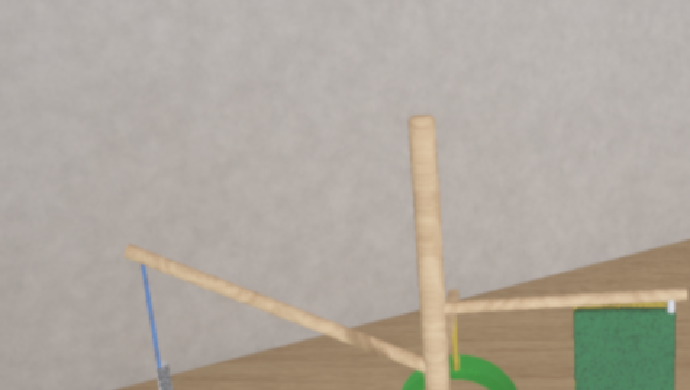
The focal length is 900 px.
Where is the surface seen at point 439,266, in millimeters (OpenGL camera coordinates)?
(52, -39, -487)

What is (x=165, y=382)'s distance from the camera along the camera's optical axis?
0.546 m

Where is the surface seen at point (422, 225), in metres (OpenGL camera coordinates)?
(0.042, -0.016, -0.481)

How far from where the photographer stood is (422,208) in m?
0.479

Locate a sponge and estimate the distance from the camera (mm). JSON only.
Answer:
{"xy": [624, 376], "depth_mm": 486}

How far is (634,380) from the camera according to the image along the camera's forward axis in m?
0.485

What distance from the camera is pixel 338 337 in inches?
20.09

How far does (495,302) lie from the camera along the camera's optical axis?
0.488 m

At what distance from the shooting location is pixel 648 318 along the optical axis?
18.68 inches

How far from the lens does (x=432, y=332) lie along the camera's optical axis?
49.5 centimetres

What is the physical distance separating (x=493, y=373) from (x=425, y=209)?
20.3cm

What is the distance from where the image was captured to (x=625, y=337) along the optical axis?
0.480 m
